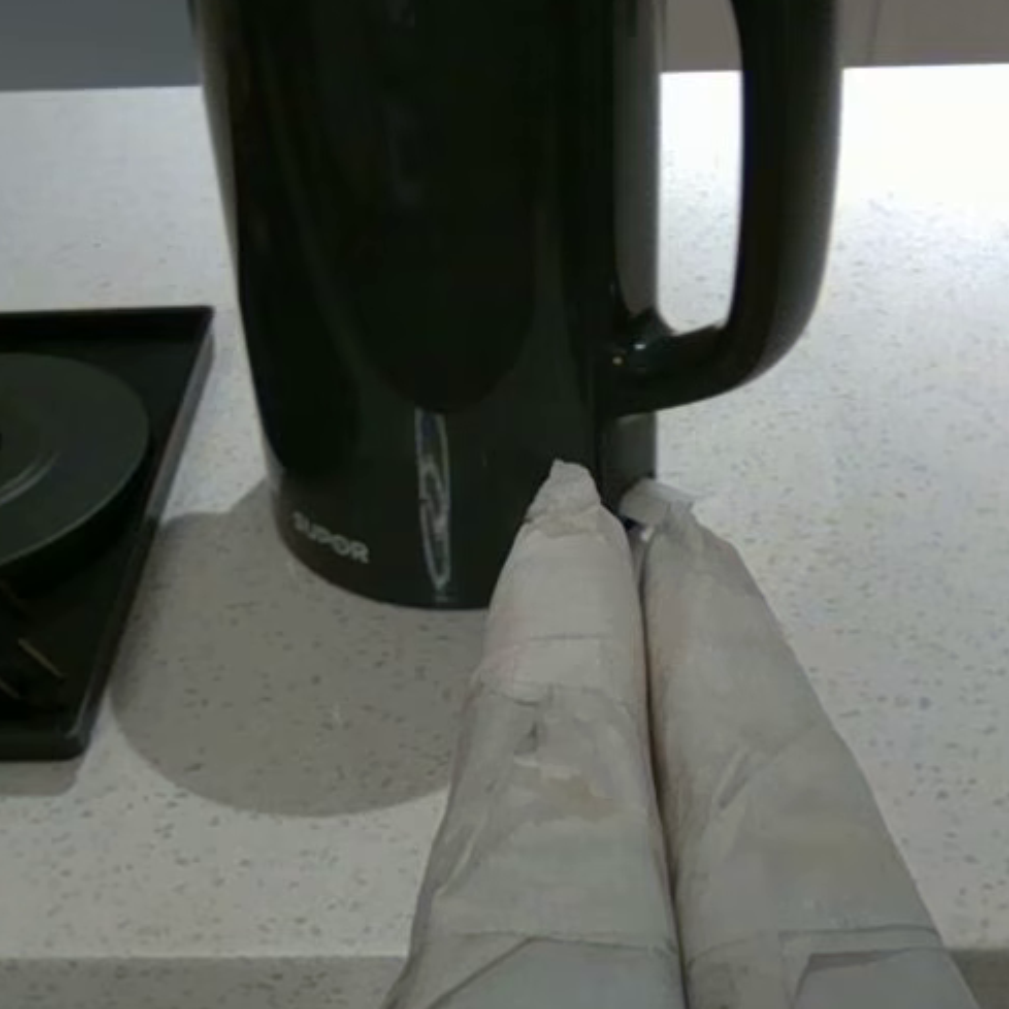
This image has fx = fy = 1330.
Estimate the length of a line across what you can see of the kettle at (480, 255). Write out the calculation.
Real size ≈ 16.4 cm
Endpoints: (234, 255), (824, 255)
Apparent size = 824 − 234 = 590 px
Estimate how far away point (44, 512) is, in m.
0.448
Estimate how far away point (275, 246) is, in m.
0.365
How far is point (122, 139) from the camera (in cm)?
69.5
